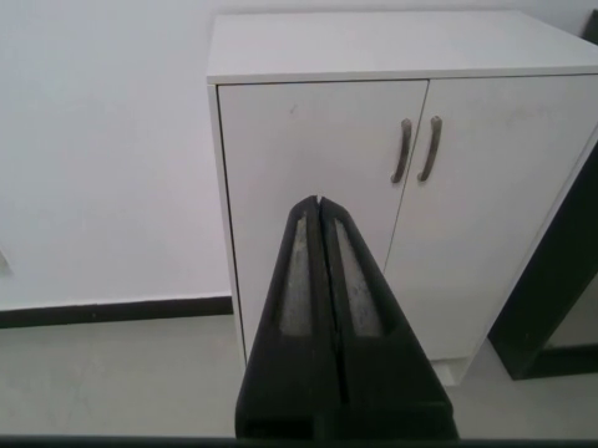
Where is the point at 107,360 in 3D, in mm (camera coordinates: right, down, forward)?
(-471, 336, 982)

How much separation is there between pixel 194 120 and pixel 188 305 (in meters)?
0.516

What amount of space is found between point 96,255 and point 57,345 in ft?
0.951

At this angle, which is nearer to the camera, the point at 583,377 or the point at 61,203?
the point at 61,203

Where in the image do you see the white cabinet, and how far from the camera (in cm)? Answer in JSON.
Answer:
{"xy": [411, 186], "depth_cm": 55.7}

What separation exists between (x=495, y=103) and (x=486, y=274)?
324 mm

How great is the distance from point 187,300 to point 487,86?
32.67 inches

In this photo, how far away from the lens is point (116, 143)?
74.8 cm

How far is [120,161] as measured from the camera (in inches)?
30.35

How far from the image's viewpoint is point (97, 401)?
2.992 ft

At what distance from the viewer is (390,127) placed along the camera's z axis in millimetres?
492

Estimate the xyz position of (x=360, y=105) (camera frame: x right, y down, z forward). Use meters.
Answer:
(0.069, -0.135, 0.467)

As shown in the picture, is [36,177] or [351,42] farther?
[36,177]

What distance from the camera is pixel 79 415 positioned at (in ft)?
2.915

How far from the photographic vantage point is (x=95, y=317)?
103.4cm

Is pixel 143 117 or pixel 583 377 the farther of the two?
pixel 583 377

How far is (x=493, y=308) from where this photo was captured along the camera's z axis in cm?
77.2

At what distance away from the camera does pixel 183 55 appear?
66.3cm
